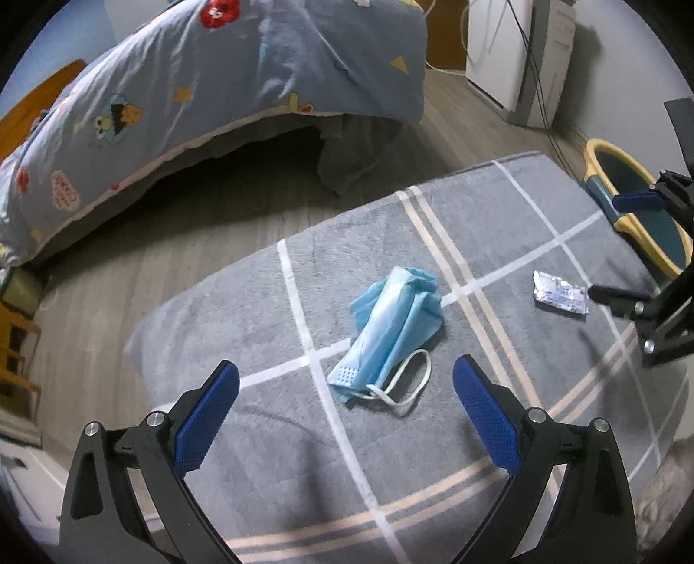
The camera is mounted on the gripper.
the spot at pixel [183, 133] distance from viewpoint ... 0.396 m
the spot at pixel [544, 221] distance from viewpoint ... 0.206 m
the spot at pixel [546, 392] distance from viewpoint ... 0.143 m
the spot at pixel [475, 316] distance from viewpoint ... 0.178 m
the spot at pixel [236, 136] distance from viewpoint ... 0.456 m
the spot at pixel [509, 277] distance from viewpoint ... 0.187 m
